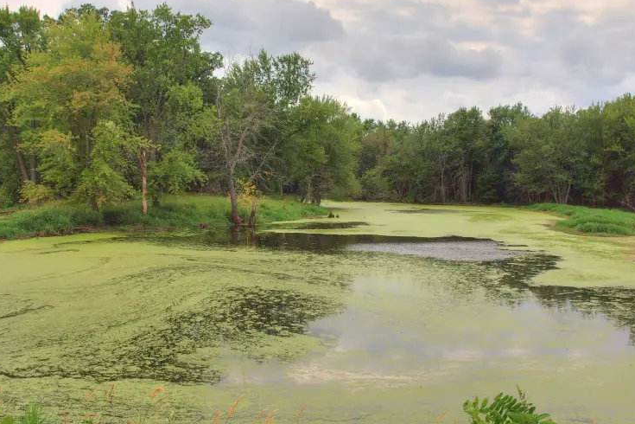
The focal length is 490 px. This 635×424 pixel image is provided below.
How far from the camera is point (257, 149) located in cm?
3058

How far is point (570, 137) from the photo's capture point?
3630 centimetres

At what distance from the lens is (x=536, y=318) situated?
736 cm

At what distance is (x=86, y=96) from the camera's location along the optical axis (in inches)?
664

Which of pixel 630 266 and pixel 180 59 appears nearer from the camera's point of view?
pixel 630 266

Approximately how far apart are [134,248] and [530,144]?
33203mm

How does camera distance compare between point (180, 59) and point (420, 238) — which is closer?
point (420, 238)

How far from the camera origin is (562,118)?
123 feet

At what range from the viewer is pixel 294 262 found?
471 inches

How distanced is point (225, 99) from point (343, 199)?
836 inches

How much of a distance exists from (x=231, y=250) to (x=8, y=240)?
6.94m

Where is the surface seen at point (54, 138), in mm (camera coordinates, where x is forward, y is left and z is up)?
(16577, 8906, 2474)

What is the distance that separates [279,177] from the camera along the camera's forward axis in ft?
104

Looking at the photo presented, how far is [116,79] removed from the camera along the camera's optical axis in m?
17.7

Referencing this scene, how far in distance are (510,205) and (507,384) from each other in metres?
40.7

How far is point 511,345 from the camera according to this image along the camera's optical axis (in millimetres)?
6172

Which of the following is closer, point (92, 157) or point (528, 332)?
point (528, 332)

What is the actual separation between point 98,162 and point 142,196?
11.6 ft

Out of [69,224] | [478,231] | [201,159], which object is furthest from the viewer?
[201,159]

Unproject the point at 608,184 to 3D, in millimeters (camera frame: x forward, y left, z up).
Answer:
(36941, -21539, 2012)

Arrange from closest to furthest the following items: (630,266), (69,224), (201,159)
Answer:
(630,266) → (69,224) → (201,159)

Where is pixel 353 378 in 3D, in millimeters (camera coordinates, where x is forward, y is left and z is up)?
(5083, -372, -1711)

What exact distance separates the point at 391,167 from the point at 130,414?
1846 inches
